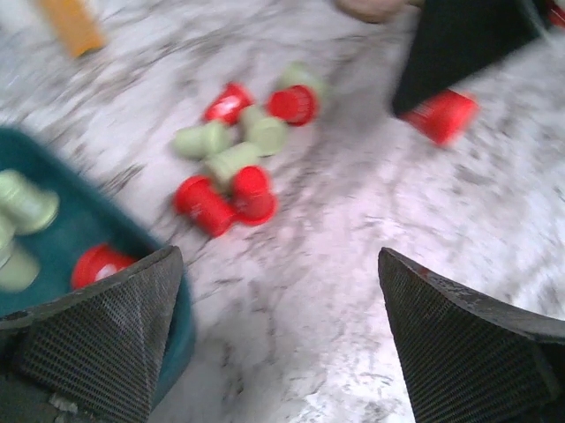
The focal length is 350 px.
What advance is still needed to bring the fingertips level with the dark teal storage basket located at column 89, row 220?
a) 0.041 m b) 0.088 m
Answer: b)
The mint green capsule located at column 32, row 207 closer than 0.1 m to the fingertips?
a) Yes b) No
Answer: b)
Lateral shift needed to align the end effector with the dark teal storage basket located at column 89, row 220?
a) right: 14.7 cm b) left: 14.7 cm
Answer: b)
